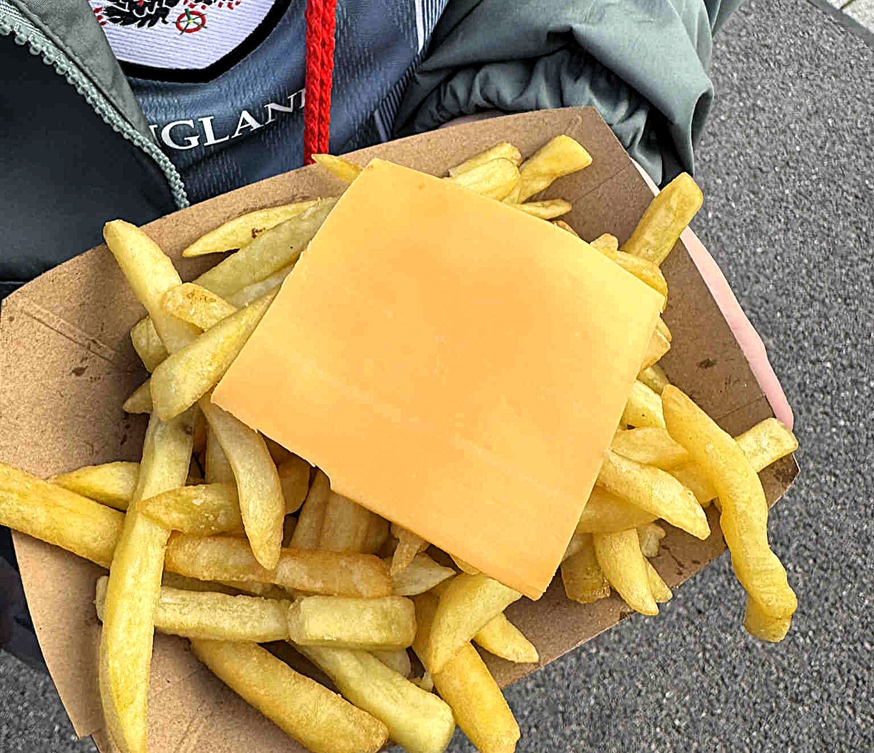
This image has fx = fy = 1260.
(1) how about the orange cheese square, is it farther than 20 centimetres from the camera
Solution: yes
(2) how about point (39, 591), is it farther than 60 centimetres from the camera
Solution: no
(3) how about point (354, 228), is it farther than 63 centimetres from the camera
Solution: no
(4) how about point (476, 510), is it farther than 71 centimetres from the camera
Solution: no
